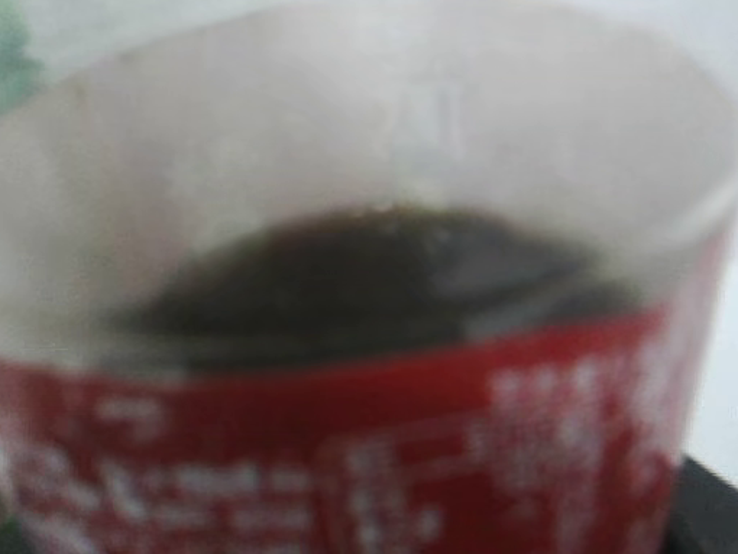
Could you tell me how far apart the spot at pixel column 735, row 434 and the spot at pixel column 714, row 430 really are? The real-world distance between the spot at pixel column 735, row 434 and the spot at pixel column 714, row 430 is approximately 0.3 in.
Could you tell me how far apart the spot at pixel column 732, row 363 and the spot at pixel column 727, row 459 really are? The real-world distance between the spot at pixel column 732, row 363 and the spot at pixel column 727, row 459 is approximately 2.0 in.
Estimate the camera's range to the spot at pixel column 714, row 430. In this image, the depth of the spot at pixel column 714, row 430 is roughly 10.1 in.
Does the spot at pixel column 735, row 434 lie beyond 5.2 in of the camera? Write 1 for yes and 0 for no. 1
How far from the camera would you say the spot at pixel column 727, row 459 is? Seen from the camera, the spot at pixel column 727, row 459 lies at a depth of 9.6 in.
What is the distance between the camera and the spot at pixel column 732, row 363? The estimated depth of the spot at pixel column 732, row 363 from the camera is 11.1 in.
